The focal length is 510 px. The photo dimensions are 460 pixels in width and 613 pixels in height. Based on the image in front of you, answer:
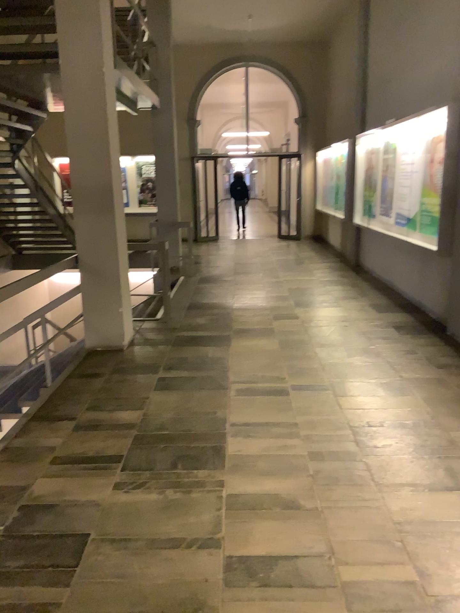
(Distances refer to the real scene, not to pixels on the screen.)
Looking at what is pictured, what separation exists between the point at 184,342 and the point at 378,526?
2946 mm

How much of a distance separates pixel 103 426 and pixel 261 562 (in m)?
1.54

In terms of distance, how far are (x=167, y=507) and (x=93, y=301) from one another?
8.78ft

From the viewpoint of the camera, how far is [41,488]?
8.52ft

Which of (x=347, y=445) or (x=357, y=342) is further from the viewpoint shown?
(x=357, y=342)

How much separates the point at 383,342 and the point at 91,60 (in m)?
3.59

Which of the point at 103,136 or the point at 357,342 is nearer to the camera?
the point at 103,136

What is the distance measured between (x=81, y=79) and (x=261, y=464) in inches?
137

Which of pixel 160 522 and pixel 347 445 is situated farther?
pixel 347 445

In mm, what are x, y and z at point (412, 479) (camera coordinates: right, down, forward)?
(939, 919, 2617)

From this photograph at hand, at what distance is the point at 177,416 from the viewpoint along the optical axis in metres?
3.38

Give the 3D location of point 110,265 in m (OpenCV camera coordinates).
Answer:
(-1.08, -0.31, 4.62)

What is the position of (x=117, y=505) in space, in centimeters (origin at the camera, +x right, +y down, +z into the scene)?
(-53, 98, 244)

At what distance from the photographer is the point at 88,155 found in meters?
4.42

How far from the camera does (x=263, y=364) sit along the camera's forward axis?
4.31m

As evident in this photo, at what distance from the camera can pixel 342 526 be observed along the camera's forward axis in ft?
7.40

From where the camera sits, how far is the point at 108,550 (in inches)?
84.3

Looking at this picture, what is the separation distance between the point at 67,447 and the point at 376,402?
6.71 ft

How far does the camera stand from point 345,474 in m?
2.67

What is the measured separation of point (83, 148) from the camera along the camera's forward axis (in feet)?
14.5

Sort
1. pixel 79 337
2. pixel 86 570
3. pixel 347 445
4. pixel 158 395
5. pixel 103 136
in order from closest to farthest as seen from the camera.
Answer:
pixel 86 570 → pixel 347 445 → pixel 158 395 → pixel 103 136 → pixel 79 337

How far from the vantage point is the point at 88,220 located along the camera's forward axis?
4.52m

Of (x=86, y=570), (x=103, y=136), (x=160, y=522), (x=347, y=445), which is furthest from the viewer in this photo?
(x=103, y=136)
